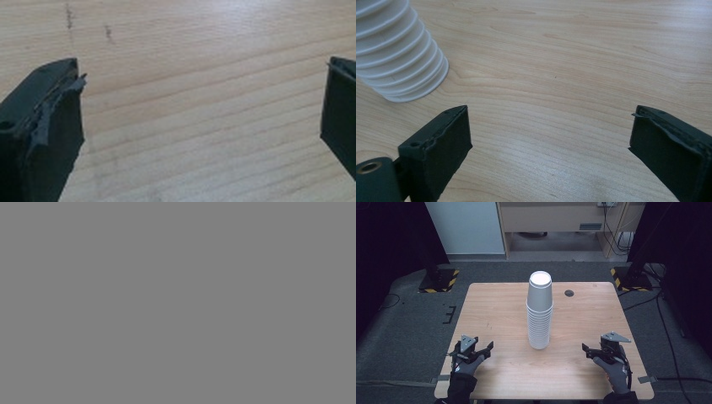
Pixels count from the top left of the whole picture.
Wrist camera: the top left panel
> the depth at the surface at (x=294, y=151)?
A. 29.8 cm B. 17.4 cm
B
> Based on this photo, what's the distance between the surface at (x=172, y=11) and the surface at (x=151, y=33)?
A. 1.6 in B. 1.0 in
B
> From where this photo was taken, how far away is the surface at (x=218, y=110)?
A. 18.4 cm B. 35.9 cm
A
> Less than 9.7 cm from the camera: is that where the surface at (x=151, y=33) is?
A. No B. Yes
A
